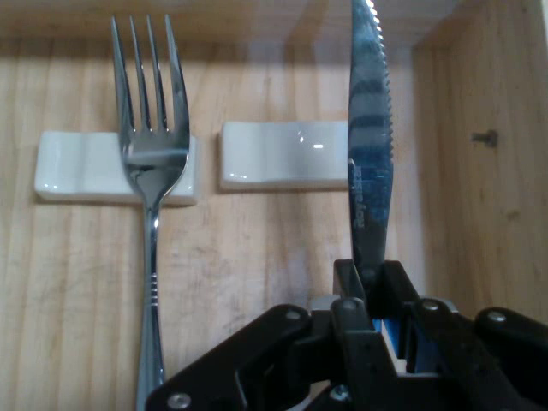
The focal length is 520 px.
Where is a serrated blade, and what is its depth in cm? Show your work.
Position in the image: (370, 154)
Edges: (348, 148), (391, 148)
Apparent size = 391 - 348 = 43 px
True size ≈ 1.5 cm
Distance = focal length × true size / apparent size = 520 × 1.5 / 43 = 18.1 cm
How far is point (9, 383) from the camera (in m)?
0.239
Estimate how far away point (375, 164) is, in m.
0.176
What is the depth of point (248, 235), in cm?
26.1
